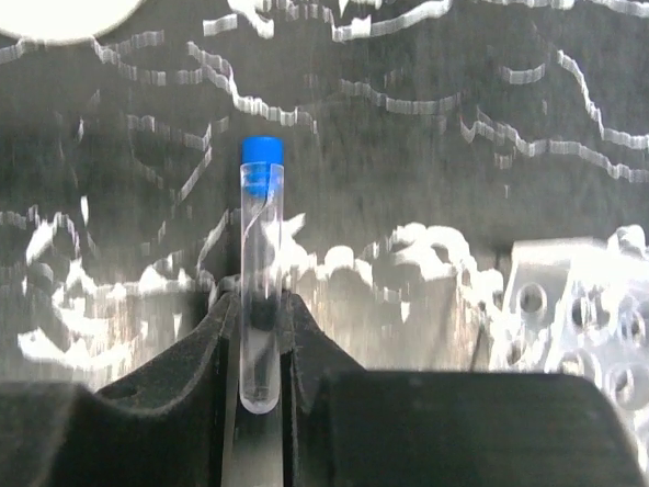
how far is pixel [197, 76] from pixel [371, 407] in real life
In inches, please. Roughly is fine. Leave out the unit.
6
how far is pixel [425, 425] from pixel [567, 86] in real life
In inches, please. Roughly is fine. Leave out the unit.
7
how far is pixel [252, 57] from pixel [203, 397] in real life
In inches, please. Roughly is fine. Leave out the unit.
5
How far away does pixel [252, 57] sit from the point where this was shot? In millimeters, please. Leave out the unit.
154
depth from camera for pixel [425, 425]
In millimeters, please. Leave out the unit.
32
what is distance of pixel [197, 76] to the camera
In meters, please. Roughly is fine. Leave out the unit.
0.15
